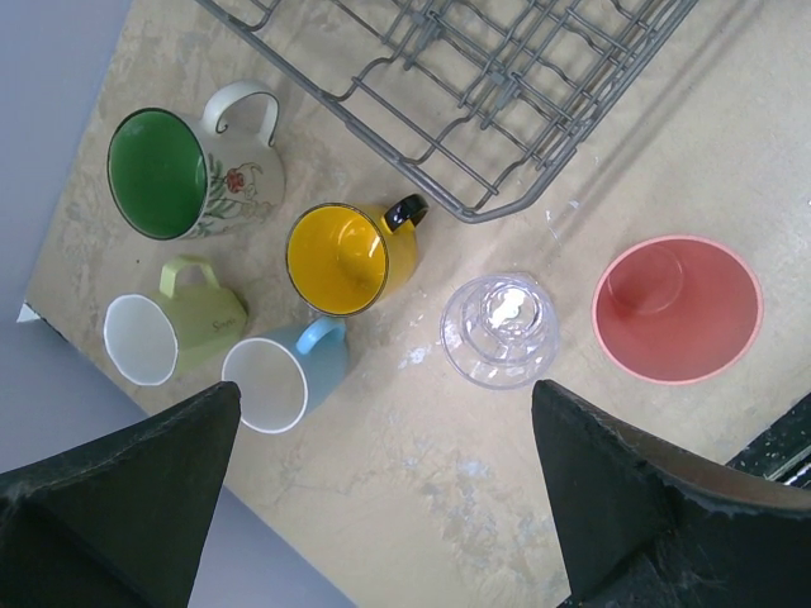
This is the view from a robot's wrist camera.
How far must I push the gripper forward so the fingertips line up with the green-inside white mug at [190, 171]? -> 0.329 metres.
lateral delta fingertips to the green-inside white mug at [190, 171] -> 0.199 metres to the left.
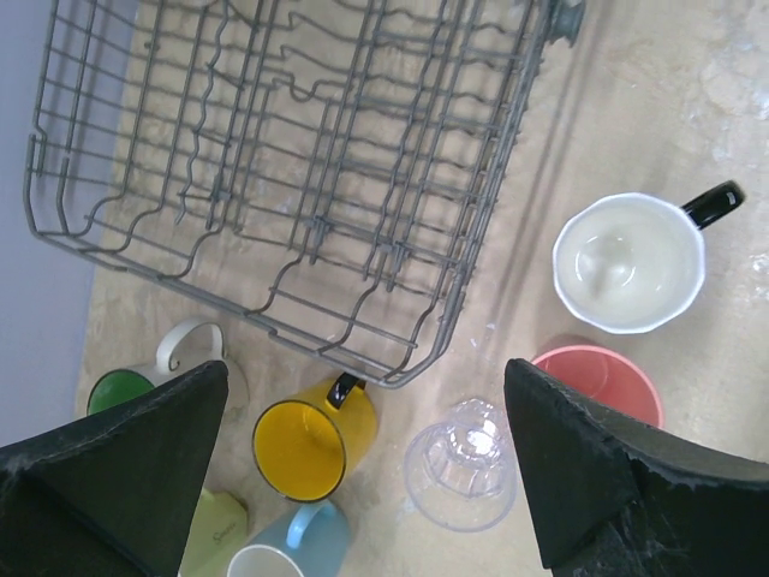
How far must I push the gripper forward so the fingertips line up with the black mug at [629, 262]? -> 0.188 metres.
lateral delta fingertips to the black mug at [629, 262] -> 0.202 metres to the right.
